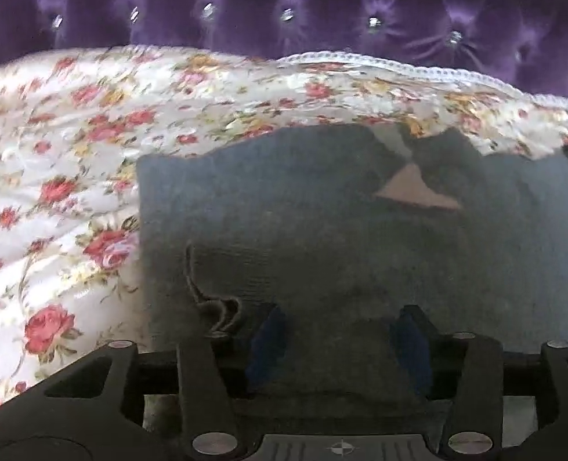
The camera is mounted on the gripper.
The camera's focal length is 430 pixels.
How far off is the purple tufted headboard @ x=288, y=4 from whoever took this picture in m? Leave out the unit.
0.424
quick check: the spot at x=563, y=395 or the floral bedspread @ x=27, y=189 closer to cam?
spot at x=563, y=395
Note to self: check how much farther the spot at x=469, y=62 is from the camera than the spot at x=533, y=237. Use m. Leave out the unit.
0.224
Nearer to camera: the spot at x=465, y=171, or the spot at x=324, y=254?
spot at x=324, y=254
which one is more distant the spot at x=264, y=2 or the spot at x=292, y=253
spot at x=264, y=2
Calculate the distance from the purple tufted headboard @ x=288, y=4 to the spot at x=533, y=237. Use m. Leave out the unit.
0.359
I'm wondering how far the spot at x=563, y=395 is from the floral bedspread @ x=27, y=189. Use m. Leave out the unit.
0.255
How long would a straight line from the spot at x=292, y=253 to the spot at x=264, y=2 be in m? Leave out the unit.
0.370
